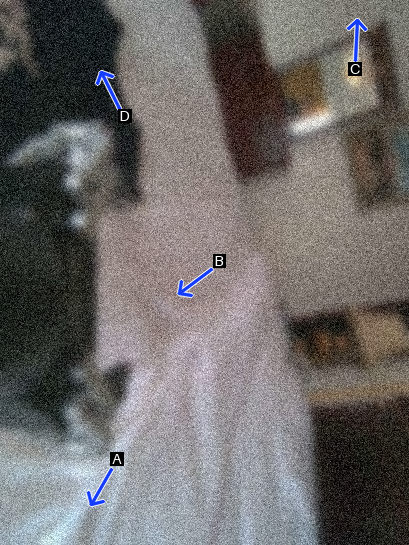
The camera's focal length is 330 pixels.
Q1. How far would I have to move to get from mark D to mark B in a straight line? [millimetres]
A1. 398

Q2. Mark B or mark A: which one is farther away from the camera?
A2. mark B

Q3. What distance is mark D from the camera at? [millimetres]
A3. 522

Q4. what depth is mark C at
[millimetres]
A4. 2930

